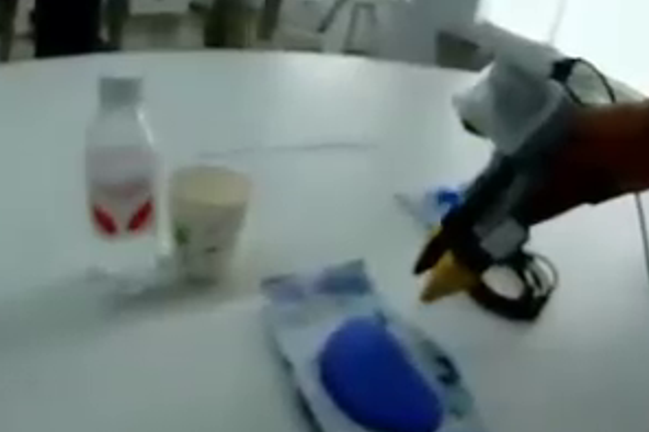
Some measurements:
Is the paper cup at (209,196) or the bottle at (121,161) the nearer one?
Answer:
the bottle
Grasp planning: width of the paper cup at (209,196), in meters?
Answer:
0.056 m
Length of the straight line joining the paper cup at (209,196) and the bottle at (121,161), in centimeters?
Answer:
7.9 cm
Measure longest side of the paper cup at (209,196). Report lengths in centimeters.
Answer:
9.8 cm
